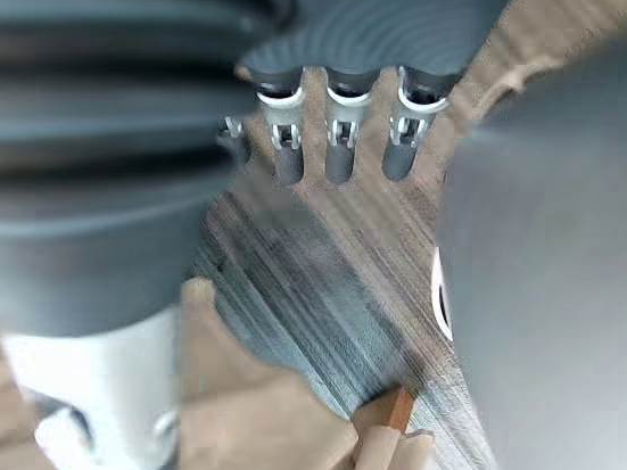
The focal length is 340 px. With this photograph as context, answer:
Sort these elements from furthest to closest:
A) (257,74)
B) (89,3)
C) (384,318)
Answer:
(384,318), (257,74), (89,3)

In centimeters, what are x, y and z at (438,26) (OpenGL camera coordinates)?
(2.5, 4.1, -7.1)

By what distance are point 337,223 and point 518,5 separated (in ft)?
1.523

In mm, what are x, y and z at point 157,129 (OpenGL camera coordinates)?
(-25, 17, -56)

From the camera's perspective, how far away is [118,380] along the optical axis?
72 millimetres

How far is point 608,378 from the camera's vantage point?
2.85 inches

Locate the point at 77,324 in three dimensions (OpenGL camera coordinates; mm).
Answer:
(-44, -17, -64)

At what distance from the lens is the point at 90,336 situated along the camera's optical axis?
65 millimetres

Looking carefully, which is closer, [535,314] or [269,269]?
[535,314]

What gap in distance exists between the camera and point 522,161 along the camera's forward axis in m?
0.103

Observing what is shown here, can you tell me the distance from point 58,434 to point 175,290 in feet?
0.143

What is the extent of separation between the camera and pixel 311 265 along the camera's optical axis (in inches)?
30.52

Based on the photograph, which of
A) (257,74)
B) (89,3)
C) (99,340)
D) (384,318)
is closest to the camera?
(89,3)

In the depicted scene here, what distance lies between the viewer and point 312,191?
0.740 metres

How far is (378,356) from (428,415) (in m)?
0.168

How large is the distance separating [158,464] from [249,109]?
92mm

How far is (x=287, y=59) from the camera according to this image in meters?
0.078

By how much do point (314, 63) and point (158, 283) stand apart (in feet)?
0.191

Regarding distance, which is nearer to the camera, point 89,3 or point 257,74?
point 89,3

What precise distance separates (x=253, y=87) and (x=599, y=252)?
0.083 metres

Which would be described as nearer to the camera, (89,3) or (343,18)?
(89,3)

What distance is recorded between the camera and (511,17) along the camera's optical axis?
56.5cm

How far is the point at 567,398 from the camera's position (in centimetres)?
8.1
